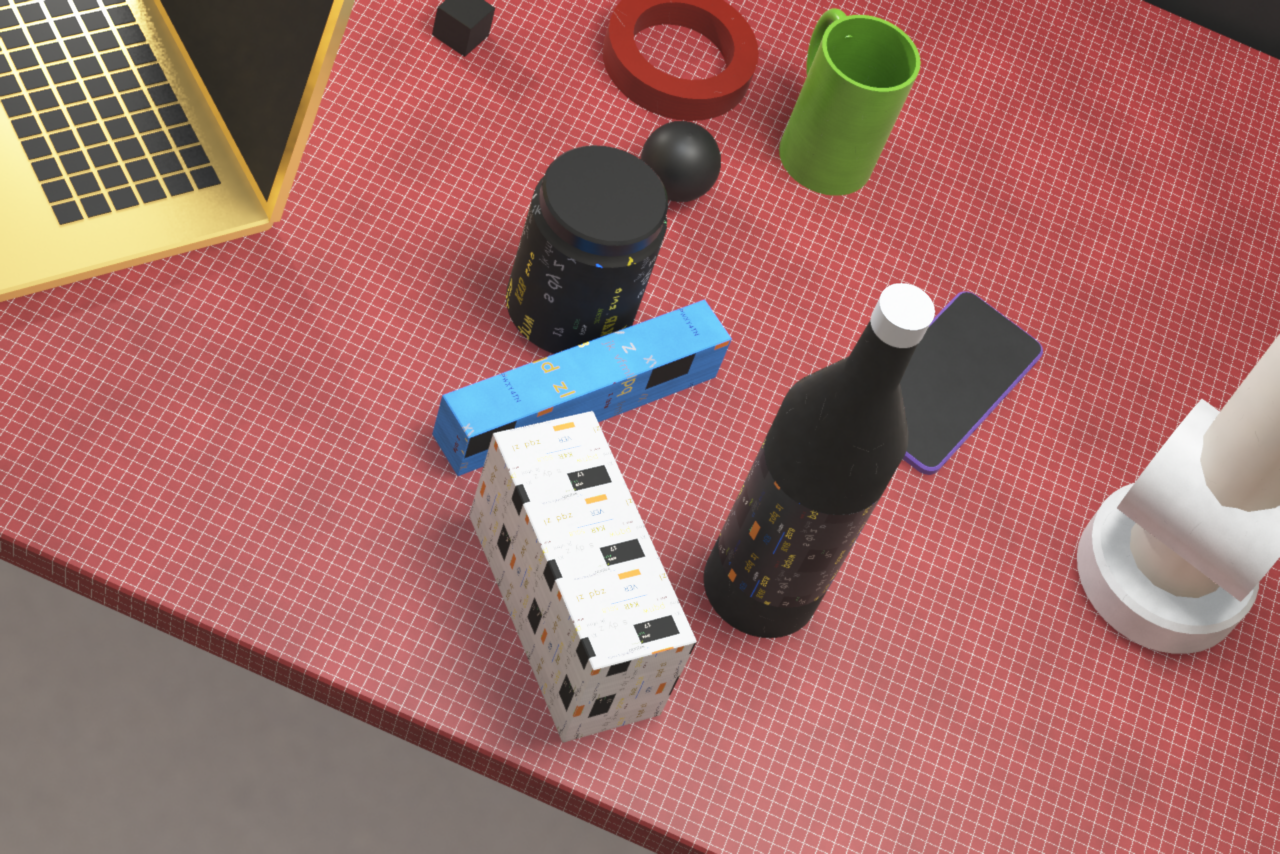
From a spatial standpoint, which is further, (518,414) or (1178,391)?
(1178,391)

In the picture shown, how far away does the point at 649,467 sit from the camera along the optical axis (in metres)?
1.483

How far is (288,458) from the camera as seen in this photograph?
1.427m

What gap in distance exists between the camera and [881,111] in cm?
157.7

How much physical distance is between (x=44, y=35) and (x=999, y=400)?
2.296 feet

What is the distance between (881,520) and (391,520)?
324 millimetres

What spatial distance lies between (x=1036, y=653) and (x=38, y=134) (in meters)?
0.738

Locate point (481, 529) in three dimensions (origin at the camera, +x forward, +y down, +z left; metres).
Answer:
(1.415, 0.064, 0.098)

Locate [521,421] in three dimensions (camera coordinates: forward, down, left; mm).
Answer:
(1430, -3, 74)

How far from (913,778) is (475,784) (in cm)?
83.8

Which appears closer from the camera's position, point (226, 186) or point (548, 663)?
point (548, 663)

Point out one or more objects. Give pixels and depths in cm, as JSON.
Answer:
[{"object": "box", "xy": [579, 576], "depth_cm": 131.3}, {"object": "mug", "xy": [845, 110], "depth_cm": 157.7}]

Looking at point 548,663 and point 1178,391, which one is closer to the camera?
point 548,663

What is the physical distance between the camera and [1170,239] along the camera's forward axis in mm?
1698

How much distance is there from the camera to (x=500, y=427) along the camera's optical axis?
4.664 feet

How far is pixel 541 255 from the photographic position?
1446mm

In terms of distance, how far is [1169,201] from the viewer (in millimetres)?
1720

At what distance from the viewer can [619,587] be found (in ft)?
4.314
